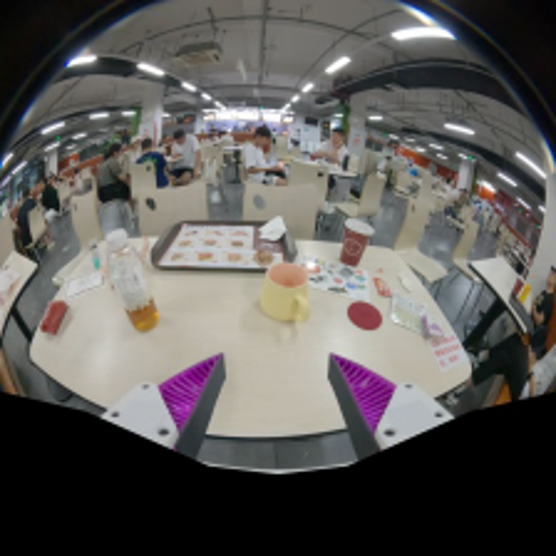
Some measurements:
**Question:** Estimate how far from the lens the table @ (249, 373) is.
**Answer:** approx. 34.5 cm

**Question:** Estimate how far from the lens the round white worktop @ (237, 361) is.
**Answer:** approx. 36.2 cm

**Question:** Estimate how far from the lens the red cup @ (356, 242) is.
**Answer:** approx. 59.3 cm

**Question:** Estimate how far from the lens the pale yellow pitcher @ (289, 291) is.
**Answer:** approx. 40.1 cm

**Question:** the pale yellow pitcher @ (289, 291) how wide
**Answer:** approx. 8.8 cm

